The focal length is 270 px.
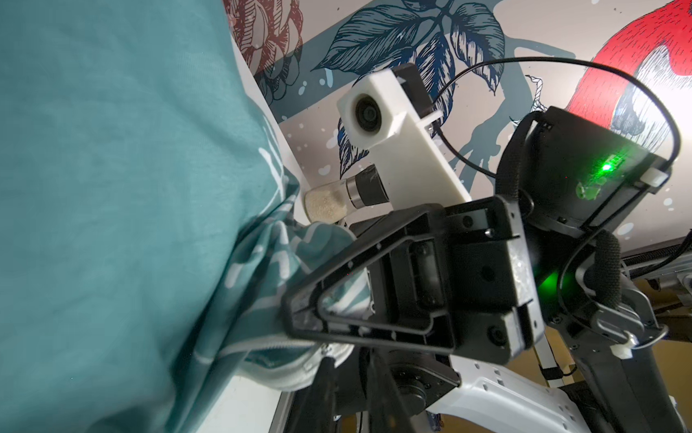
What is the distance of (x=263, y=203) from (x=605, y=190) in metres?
0.20

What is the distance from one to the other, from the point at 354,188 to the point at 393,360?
0.784ft

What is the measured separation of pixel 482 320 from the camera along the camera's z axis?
0.400 ft

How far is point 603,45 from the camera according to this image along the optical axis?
38.9 cm

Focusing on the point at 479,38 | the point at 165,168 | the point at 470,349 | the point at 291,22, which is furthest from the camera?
the point at 291,22

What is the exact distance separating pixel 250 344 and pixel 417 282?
8.0 centimetres

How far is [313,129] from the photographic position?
0.52m

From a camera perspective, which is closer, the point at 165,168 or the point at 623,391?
the point at 165,168

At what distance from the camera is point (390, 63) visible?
450mm

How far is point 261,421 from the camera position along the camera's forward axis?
0.24 m

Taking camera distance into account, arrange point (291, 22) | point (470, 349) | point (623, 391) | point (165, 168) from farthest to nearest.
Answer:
point (291, 22) → point (623, 391) → point (470, 349) → point (165, 168)

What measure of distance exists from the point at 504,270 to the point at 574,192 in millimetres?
86

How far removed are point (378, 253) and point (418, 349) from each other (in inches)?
1.70

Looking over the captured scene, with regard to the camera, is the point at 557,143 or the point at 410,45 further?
the point at 410,45

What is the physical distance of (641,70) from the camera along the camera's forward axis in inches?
15.49

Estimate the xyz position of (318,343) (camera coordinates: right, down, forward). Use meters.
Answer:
(-0.011, 0.046, 0.107)

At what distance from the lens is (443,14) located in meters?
0.41

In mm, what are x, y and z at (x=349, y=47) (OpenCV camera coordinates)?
(6, -265, 451)

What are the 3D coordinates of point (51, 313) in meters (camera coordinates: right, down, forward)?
(-0.046, 0.014, 0.044)

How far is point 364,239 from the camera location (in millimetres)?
126

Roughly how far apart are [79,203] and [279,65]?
0.51m

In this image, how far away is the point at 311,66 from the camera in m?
0.47
